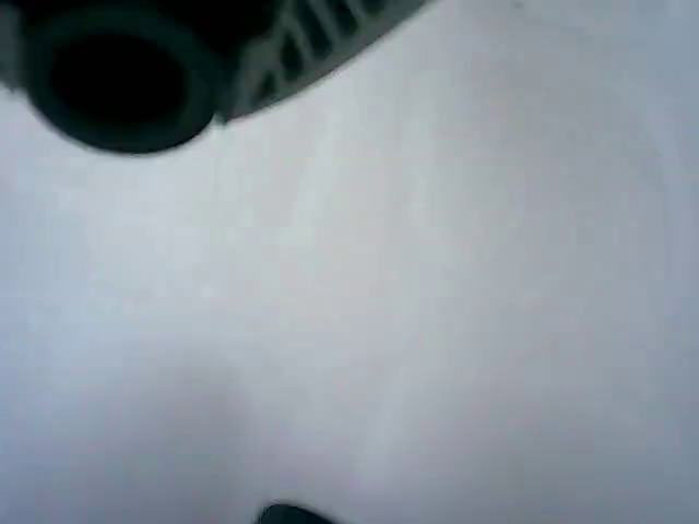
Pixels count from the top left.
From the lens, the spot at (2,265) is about 0.19 meters away.
